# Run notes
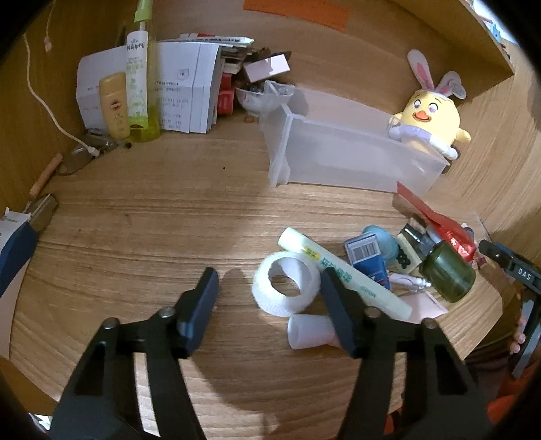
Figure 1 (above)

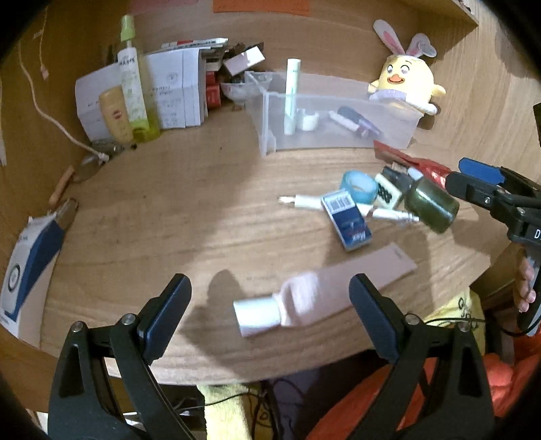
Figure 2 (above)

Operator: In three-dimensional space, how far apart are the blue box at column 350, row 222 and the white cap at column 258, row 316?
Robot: 4.1 in
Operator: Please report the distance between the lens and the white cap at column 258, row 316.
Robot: 4.2 in
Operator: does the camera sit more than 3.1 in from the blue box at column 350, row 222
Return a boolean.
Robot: True
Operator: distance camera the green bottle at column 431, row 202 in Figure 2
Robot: 6.2 in
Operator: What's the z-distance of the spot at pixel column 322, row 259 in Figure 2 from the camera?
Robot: 6.0 in
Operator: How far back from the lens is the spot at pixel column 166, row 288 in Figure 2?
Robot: 3.5 in
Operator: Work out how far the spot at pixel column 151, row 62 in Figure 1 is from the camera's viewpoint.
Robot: 6.8 in
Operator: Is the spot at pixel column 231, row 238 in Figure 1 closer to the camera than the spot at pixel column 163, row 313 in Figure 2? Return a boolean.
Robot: False
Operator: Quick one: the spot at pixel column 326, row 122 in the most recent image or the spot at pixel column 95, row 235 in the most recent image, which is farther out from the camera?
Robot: The spot at pixel column 326, row 122 in the most recent image
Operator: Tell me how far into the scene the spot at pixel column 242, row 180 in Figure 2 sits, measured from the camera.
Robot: 8.3 in
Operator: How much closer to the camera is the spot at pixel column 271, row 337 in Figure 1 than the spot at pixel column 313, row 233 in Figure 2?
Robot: 2.2 in
